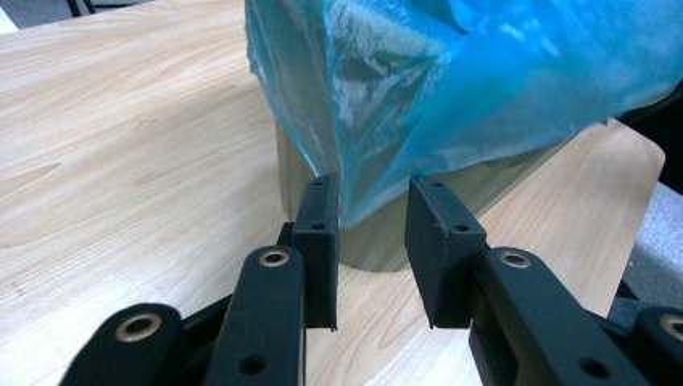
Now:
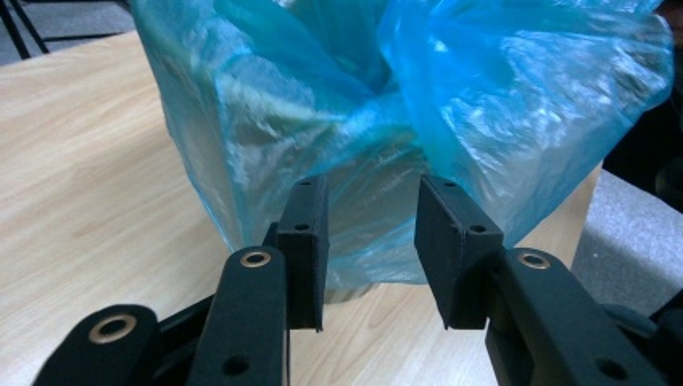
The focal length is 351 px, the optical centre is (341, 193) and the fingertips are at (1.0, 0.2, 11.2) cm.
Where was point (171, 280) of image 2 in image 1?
[226, 234]
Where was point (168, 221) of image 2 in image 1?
[224, 177]
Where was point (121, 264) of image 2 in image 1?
[179, 214]
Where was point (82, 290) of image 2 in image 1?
[143, 235]
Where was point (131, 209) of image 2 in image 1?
[189, 163]
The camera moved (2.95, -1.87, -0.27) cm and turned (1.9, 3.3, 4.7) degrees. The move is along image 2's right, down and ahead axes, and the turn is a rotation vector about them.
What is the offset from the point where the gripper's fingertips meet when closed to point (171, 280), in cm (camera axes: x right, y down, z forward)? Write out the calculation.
Match in image 1: (226, 234)
Lens distortion: small
Corrected for the turn = (226, 234) rotated by (-1.9, -3.3, -4.7) degrees = (207, 257)
Disparity in x = 207 - 171 = 36 px
Pixels from centre = 207 - 341 = -134 px
Depth = (focal length · move right - pixels from centre · move ahead) / disparity = (351 · 2.95 - (-134) · (-0.27)) / 36 = (1035.45 - 36.18) / 36 = 999.27 / 36 = 27.8 cm
Right of the camera ≈ -13.6 cm
Down from the camera ≈ 7.0 cm
Offset = (right, down, depth) - fingertips = (-13.6, 7.0, 27.8) - (1.0, 0.2, 11.2) = (-14.6, 6.8, 16.6) cm
Between the fingers? no
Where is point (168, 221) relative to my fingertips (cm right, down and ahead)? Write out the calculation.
Match in image 1: (224, 177)
Lens distortion: small
Corrected for the turn = (224, 177) rotated by (-1.9, -3.3, -4.7) degrees = (201, 199)
Disparity in x = 201 - 168 = 33 px
Pixels from centre = 201 - 341 = -140 px
Depth = (focal length · move right - pixels from centre · move ahead) / disparity = (351 · 2.95 - (-140) · (-0.27)) / 33 = (1035.45 - 37.8) / 33 = 997.65 / 33 = 30.2 cm
Right of the camera ≈ -15.1 cm
Down from the camera ≈ 2.4 cm
Offset = (right, down, depth) - fingertips = (-15.1, 2.4, 30.2) - (1.0, 0.2, 11.2) = (-16.1, 2.2, 19.0) cm
Between the fingers? no
